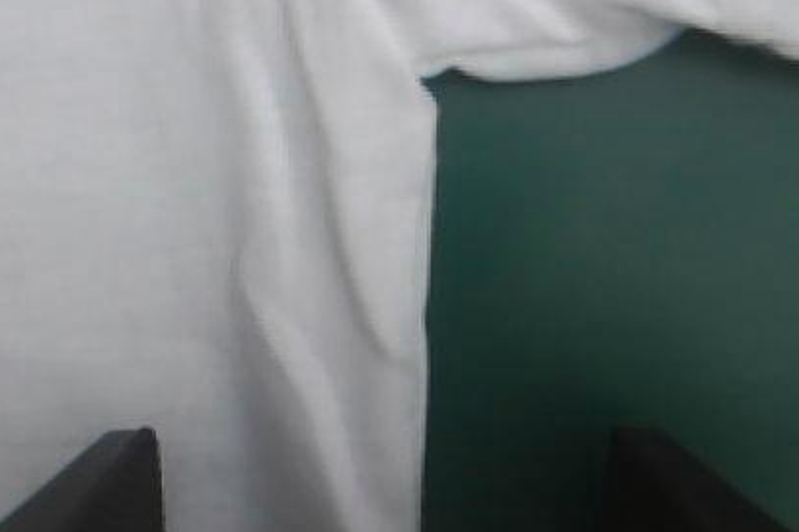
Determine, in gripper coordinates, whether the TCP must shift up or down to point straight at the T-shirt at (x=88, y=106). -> Move up.
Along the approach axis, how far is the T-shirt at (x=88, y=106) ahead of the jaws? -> About 2.1 cm, forward only.
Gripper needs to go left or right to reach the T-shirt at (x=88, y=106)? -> From what I can see, left.
